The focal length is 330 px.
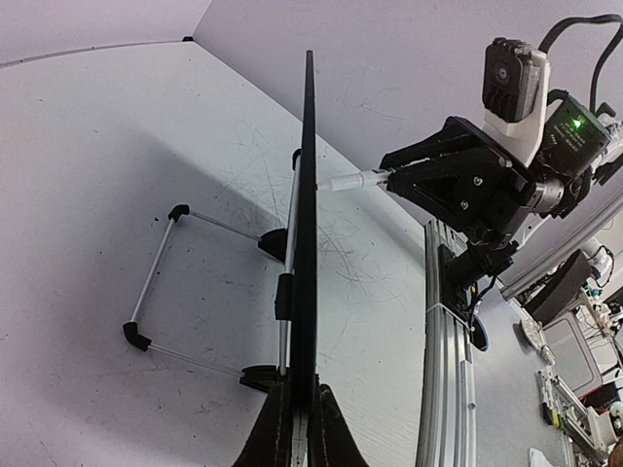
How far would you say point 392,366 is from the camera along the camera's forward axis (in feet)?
1.226

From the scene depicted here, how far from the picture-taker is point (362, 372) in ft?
1.116

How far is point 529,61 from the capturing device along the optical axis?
6.04 inches

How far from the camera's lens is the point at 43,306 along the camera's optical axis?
0.191 metres

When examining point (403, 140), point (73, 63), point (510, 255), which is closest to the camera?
point (73, 63)

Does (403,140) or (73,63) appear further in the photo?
(403,140)

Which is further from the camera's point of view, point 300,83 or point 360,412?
point 300,83

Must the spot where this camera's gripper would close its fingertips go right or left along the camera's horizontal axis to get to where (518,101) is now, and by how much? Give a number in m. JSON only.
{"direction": "right", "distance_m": 0.137}

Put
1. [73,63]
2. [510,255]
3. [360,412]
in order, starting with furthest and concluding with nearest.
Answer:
[510,255] > [73,63] > [360,412]

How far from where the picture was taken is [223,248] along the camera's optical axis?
0.342 meters

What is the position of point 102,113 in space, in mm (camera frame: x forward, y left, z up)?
(355, 257, 146)

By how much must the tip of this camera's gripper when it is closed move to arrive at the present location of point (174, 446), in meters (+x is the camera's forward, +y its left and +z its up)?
(0.094, 0.091, -0.103)

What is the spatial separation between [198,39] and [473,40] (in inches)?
25.58

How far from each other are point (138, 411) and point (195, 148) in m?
0.335

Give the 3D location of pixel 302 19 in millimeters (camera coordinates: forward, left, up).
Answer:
(636, 2, 459)

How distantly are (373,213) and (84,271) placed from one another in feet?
1.636

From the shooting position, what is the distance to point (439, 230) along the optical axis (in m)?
0.727

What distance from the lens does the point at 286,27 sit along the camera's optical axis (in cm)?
65.3

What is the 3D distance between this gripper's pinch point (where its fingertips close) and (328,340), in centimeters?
26.1

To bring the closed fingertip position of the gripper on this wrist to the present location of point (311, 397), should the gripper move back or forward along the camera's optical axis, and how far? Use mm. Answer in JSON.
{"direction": "back", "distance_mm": 19}

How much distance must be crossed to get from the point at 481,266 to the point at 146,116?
0.607m

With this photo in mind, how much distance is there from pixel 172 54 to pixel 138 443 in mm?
655

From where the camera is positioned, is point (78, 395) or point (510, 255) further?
point (510, 255)

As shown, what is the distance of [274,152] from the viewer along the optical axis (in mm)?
541

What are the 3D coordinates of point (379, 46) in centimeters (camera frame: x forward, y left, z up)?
(61.4, -16.0, 38.1)

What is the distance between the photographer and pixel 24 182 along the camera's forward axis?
0.771 ft

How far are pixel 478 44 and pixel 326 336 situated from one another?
628 mm
